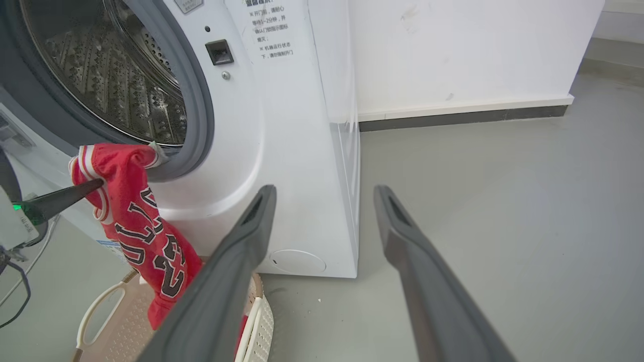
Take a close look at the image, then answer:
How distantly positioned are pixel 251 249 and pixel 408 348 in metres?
0.483

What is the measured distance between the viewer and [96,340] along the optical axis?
1.319 ft

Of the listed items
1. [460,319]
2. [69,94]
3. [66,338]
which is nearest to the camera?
[460,319]

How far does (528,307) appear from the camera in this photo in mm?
435

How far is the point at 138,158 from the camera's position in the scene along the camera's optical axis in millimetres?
309

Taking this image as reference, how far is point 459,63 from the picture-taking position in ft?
2.441

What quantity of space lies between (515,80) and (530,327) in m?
0.703

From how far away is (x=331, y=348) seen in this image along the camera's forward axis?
45.4cm

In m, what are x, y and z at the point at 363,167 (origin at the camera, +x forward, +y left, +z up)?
(0.818, -0.143, 0.035)

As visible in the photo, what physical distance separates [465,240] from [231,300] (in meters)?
0.617

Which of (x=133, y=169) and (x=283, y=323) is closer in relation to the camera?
(x=133, y=169)

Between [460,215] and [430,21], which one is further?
[430,21]

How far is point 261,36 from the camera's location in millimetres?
212

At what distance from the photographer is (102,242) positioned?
0.570m

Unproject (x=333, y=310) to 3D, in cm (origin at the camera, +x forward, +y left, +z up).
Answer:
(50.4, -2.8, -27.3)

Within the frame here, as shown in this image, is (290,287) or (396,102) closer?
(290,287)

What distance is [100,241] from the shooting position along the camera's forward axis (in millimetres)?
567

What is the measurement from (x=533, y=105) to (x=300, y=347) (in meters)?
0.971

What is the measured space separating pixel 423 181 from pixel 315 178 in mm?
496

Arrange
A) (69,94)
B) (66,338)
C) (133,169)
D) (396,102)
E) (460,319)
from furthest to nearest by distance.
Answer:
1. (396,102)
2. (66,338)
3. (69,94)
4. (133,169)
5. (460,319)

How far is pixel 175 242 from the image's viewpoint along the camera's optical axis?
1.265 feet

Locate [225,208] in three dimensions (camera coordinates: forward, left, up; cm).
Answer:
(39.7, 15.2, -5.0)

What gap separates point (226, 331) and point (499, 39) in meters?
0.931
